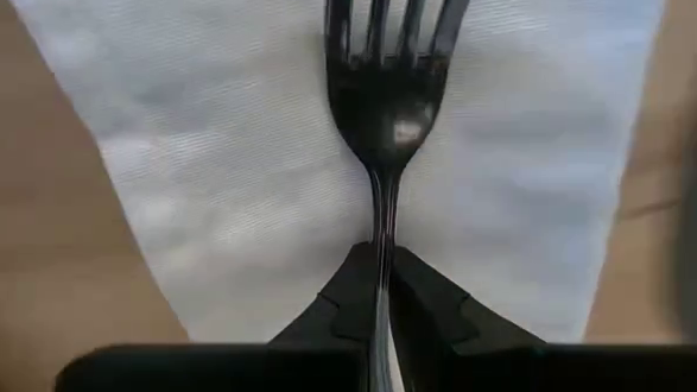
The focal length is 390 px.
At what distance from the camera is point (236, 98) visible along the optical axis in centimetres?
8.5

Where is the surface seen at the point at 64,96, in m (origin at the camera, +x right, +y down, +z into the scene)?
(-0.062, -0.022, 0.083)

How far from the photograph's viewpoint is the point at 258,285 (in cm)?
10.9

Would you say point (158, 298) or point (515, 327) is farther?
point (158, 298)

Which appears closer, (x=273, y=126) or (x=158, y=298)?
(x=273, y=126)

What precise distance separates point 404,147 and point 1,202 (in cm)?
10.1

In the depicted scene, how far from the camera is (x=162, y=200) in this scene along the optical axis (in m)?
0.09

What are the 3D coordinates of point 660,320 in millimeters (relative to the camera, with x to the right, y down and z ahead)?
(101, 40, 125)

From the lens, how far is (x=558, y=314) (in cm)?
12.0

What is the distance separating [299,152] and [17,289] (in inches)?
3.59

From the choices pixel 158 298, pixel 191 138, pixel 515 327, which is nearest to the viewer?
pixel 515 327

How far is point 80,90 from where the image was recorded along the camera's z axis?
0.08 meters

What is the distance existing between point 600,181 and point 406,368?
0.07 m

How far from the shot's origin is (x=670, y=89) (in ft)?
0.29

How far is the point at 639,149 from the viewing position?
0.10m

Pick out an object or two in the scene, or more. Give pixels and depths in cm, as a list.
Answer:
- napkin (222, 156): 9.1 cm
- silver fork (384, 96): 8.5 cm

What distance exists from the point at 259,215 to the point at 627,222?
99 mm

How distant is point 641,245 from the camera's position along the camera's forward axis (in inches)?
4.31
